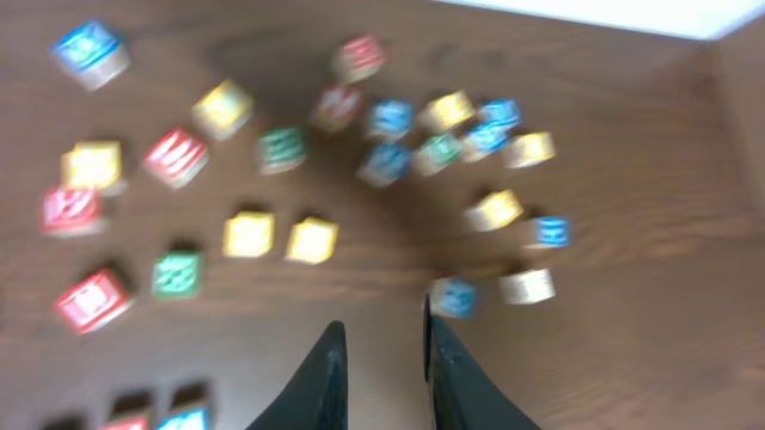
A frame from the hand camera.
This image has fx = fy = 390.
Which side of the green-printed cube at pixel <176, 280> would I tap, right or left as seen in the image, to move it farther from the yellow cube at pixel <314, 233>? Right.
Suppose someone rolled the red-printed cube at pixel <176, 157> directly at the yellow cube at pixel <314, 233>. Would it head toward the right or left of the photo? Right.
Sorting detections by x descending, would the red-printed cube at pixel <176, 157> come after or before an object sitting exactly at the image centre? After.
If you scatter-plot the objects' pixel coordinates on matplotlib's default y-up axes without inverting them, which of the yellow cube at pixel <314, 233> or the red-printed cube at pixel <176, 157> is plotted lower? The red-printed cube.
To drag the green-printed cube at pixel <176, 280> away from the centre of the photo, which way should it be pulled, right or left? Left.
